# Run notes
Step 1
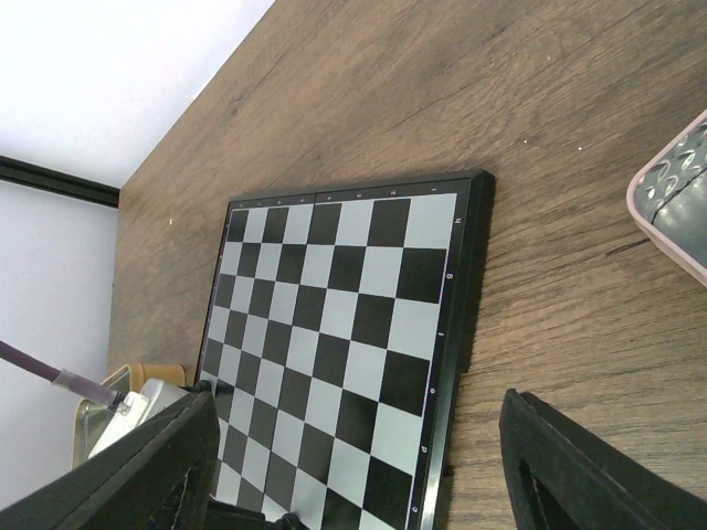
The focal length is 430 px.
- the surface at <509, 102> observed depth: 9.9 in
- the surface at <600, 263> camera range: 8.0 in
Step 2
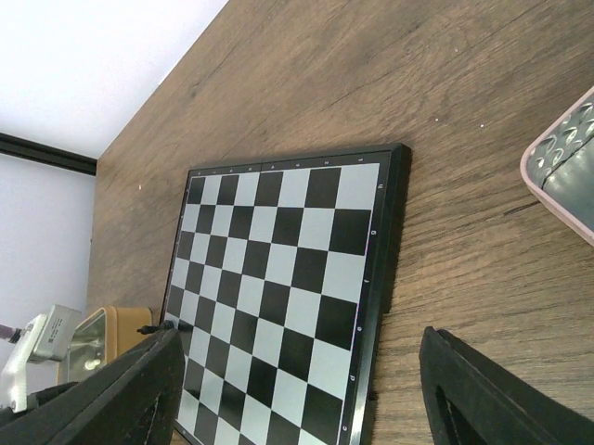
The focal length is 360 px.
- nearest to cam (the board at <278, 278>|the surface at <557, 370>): The surface at <557, 370>
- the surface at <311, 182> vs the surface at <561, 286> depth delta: 4.4 in
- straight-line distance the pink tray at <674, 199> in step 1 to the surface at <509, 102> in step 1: 4.2 in
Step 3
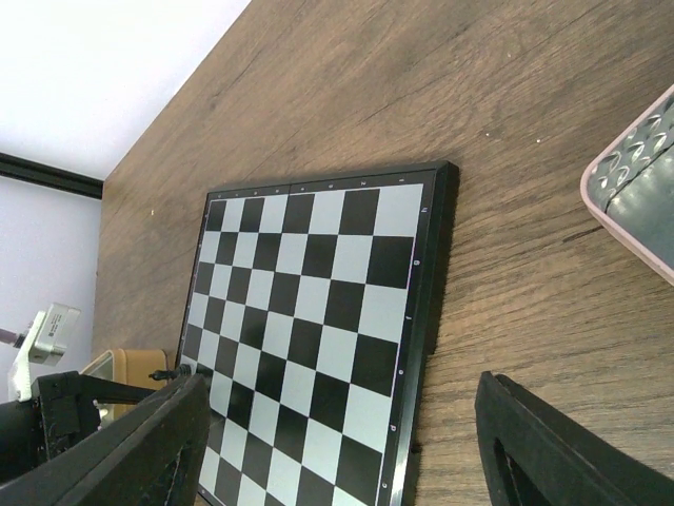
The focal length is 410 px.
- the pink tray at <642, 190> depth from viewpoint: 7.1 in
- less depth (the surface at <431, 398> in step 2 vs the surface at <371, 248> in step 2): The surface at <431, 398> in step 2
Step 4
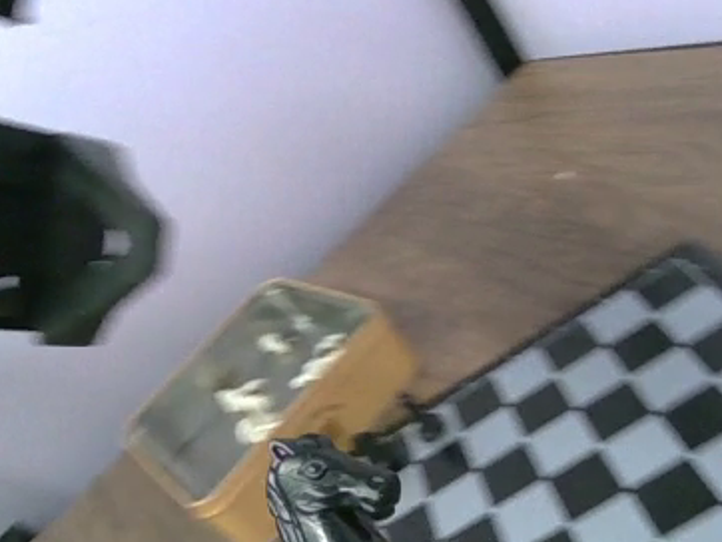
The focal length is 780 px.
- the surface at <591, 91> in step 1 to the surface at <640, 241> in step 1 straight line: 3.3 in
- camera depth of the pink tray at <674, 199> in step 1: 7.2 in
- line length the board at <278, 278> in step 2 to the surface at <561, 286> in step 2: 7.4 in
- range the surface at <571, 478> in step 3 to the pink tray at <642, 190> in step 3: 6.6 in
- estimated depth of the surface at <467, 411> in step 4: 18.1 in
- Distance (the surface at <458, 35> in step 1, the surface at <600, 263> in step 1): 7.1 in
